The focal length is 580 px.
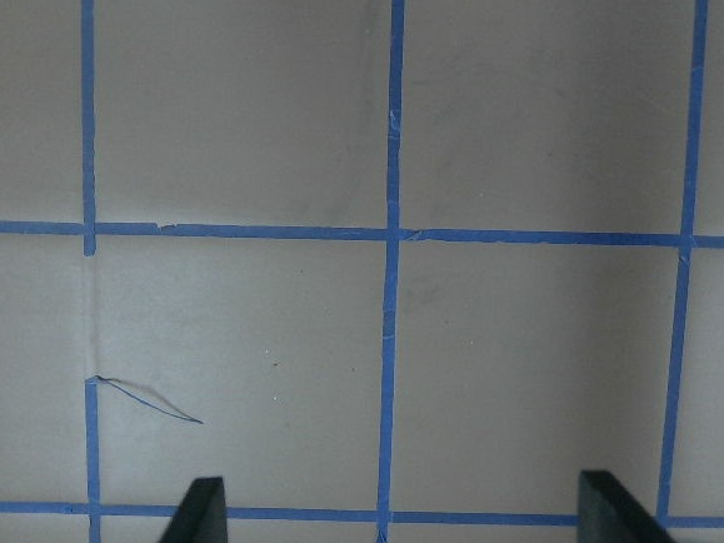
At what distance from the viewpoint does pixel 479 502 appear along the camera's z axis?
49.3 cm

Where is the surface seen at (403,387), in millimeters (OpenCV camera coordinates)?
(34, 96, 484)

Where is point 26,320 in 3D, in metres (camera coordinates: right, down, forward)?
(-0.277, 0.041, 0.476)

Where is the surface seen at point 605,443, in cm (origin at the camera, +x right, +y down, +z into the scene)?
(20.5, 14.5, 49.0)

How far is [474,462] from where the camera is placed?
1.609ft

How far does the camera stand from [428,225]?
0.473 meters

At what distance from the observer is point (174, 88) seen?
461 millimetres

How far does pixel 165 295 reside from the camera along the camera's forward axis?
0.476m

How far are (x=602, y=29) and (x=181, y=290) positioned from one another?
39.5 cm

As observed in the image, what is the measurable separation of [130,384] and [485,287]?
305 mm

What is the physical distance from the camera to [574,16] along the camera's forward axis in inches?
18.08

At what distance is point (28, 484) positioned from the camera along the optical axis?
1.602ft

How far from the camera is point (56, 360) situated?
0.479 metres

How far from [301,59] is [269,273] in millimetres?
172

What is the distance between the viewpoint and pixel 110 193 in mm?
468

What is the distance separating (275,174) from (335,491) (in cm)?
26.9

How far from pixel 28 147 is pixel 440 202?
335 millimetres

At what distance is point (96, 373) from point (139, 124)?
0.207 m
